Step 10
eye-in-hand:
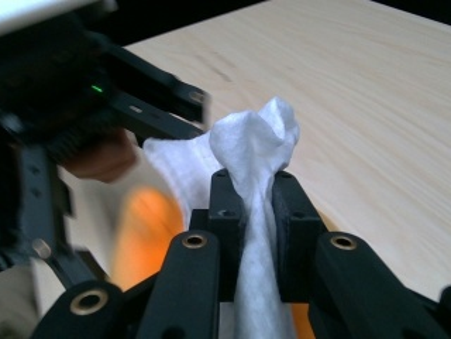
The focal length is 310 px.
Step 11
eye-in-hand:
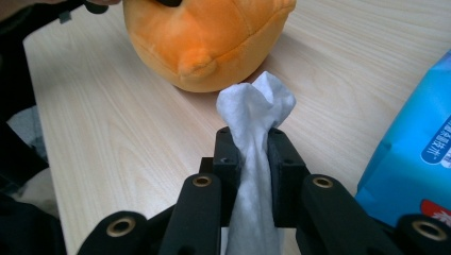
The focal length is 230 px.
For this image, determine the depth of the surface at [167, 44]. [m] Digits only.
0.169
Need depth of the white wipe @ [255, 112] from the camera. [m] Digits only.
0.097
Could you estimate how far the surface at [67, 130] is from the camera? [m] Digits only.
0.251
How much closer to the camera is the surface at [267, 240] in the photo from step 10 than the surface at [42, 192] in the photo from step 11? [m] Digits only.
0.232
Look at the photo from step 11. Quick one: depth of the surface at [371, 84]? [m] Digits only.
0.189
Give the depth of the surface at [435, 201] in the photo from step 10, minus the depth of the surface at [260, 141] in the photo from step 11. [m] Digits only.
0.156
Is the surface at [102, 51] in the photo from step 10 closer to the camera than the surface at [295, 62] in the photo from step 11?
yes
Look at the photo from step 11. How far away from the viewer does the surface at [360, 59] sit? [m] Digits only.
0.207
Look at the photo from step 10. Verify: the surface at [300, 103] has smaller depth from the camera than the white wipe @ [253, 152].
no
